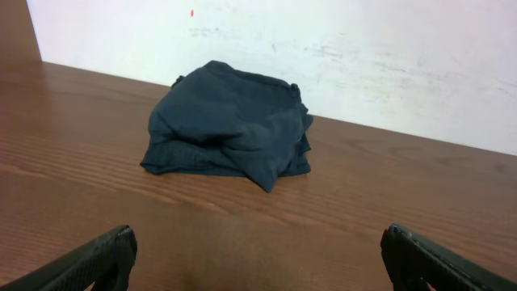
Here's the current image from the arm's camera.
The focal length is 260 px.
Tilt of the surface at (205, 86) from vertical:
80 deg
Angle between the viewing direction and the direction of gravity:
58 deg
